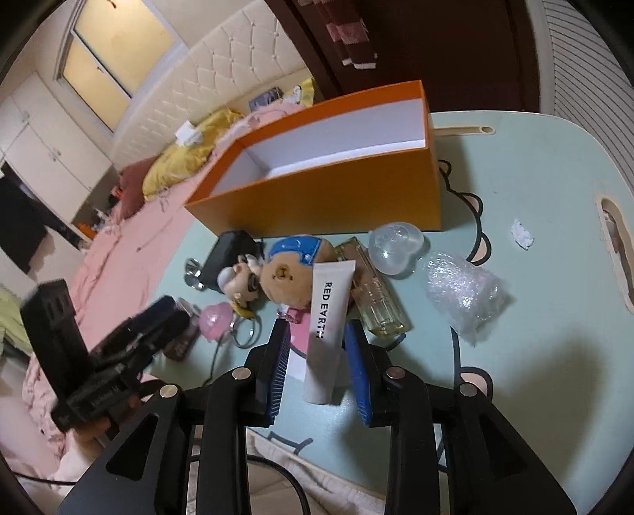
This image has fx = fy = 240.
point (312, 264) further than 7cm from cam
yes
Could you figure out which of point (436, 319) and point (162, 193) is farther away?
point (162, 193)
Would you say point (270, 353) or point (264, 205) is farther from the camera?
point (264, 205)
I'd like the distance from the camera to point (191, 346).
22.5cm
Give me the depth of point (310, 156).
29.1cm
